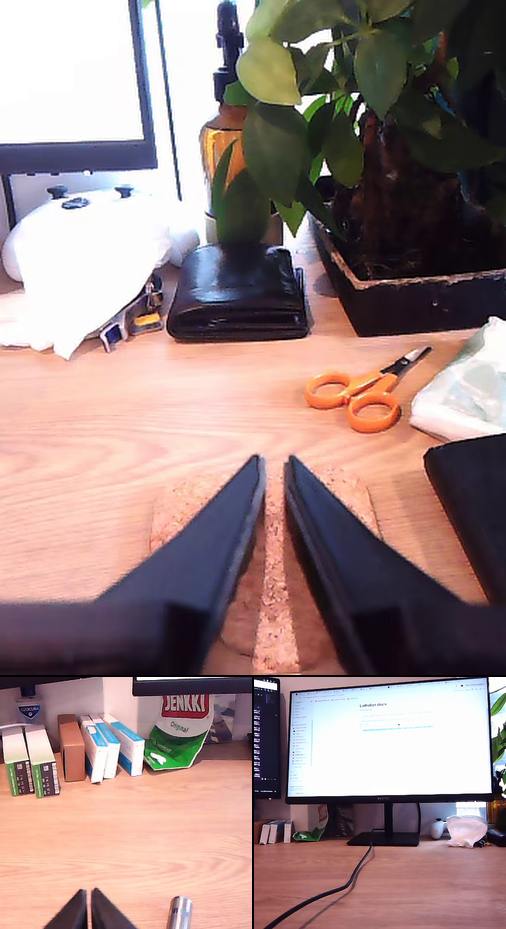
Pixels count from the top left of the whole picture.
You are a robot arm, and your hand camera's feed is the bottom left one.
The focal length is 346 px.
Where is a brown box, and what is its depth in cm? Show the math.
Position in the image: (71, 750)
Opposite edges: (60, 748), (84, 747)
Span in the image = √((84 − 60)² + (748 − 747)²) = 24 px
Actual span ≈ 3.4 cm
Depth = focal length × actual span ÷ span in the image = 346 × 3.4 ÷ 24 = 49.0 cm
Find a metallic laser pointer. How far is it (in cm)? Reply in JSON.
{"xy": [178, 928], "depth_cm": 26.0}
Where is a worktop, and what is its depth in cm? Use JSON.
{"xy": [133, 835], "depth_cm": 37.4}
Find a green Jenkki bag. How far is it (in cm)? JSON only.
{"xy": [178, 738], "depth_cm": 53.0}
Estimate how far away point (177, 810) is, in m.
0.410
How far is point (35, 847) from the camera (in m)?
0.367
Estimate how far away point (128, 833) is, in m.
0.379
